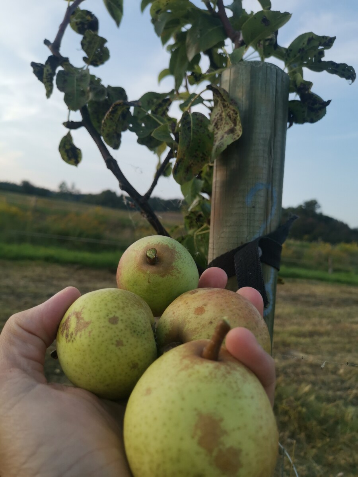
<question>Verify: width of the diseased leaf at (x=223, y=120) > 6 centimeters?</question>
<answer>No.</answer>
<question>need width of the thin branch at (x=121, y=175)
Give it in centimeters. Number only.</question>
<answer>1.1</answer>
<question>Grasp planning: width of the wooden post? Give it in centimeters. Number only.</question>
<answer>7.7</answer>
<question>Of the black strap and the thin branch at (x=121, y=175), which one is farther from the camera?</question>
<answer>thin branch</answer>
